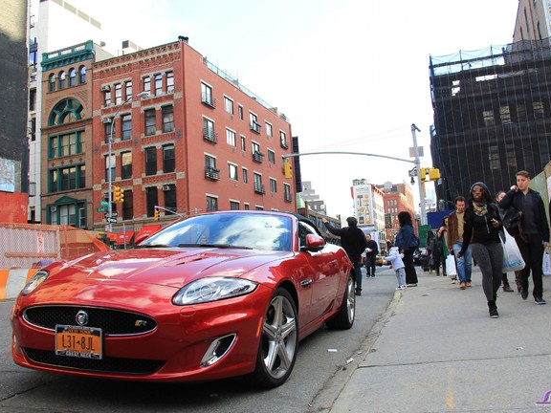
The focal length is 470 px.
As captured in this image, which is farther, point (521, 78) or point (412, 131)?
point (521, 78)

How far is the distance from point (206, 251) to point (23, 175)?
82.4 feet

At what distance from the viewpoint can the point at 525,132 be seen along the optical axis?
34.2 meters

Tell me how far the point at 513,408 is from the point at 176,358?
6.51ft

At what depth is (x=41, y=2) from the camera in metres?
49.3

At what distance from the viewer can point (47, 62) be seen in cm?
4409

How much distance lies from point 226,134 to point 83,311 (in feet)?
134

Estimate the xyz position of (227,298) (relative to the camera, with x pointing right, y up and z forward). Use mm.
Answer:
(-317, -607, 3086)

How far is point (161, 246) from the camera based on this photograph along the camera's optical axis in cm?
440

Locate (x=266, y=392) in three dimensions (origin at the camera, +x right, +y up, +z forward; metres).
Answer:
(-0.06, -1.32, 3.32)

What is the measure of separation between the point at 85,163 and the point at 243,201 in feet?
46.7

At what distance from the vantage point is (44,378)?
3.74 m

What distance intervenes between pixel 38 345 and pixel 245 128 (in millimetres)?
44534

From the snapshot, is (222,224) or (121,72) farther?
(121,72)

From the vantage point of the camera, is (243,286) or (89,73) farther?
(89,73)

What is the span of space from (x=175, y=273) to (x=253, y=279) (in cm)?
54

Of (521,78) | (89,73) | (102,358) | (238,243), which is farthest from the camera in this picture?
(89,73)

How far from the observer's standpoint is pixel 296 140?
5924 cm

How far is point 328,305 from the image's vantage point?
16.6 ft

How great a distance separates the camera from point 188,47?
39.0 m

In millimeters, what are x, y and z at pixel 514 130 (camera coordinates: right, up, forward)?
(17786, 5666, 34482)

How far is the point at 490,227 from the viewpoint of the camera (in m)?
5.82

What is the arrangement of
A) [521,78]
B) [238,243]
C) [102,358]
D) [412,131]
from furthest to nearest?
[521,78], [412,131], [238,243], [102,358]
